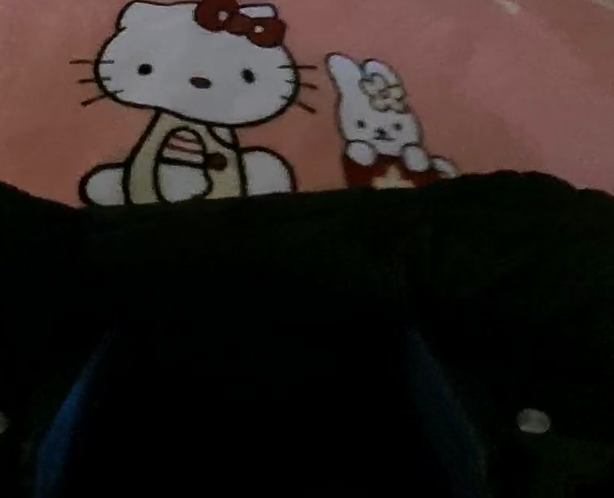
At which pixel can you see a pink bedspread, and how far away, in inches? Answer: (17, 16), 10.6 inches
